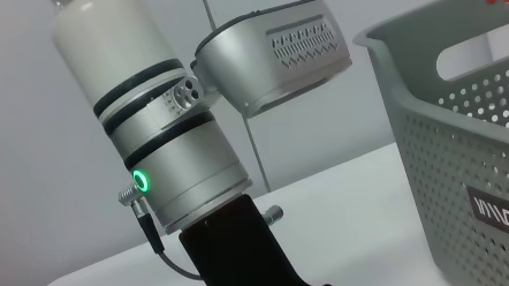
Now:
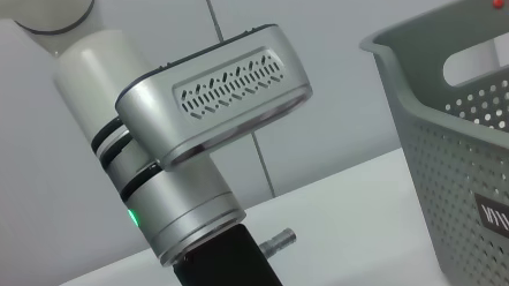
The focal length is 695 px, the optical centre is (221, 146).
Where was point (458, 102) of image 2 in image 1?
[452, 95]
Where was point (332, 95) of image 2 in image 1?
[326, 89]
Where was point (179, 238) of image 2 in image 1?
moved
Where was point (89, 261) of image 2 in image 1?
[85, 255]
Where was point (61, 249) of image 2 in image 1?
[57, 244]
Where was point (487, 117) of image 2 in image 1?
[480, 110]
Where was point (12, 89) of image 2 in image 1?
[7, 84]
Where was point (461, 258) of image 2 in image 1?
[454, 251]
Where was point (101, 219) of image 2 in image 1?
[97, 214]
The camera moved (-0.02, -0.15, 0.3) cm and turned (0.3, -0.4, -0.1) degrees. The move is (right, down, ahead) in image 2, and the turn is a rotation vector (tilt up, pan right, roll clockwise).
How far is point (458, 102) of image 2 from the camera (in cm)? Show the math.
Match in image 1: (452, 95)
Lens distortion: small
With the camera's turn undone = (452, 95) rotated by (-0.3, 0.4, 0.1) degrees = (457, 99)
Disparity in y = 99 - 102 = -3 px, too small to triangulate
Depth ≈ 52.6 cm
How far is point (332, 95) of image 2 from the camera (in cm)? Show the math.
Match in image 1: (326, 89)
Lens distortion: small
With the camera's turn undone = (326, 89) rotated by (-0.3, 0.4, 0.1) degrees = (331, 93)
Disparity in y = 93 - 95 = -2 px, too small to triangulate
Depth ≈ 79.3 cm
